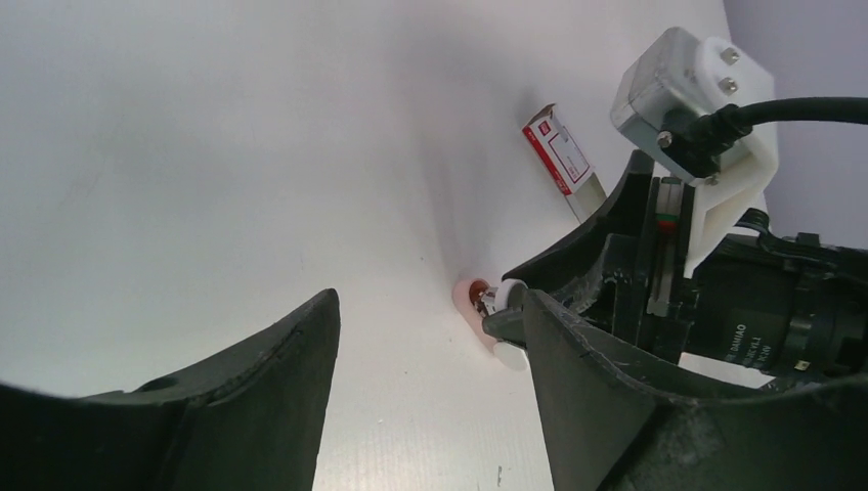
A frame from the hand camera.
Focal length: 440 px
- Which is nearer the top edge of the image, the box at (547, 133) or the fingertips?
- the box at (547, 133)
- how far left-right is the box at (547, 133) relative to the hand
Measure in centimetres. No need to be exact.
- 9cm right
